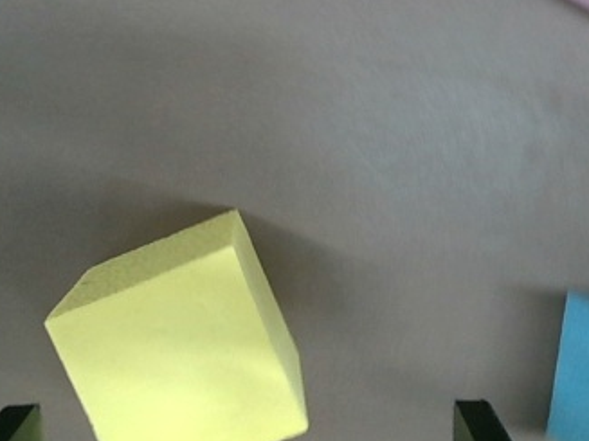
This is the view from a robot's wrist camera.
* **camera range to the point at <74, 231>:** 261 millimeters
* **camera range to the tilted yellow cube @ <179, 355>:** 210 millimeters
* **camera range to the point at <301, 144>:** 258 millimeters
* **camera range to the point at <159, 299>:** 207 millimeters
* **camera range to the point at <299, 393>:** 225 millimeters
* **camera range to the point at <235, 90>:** 253 millimeters
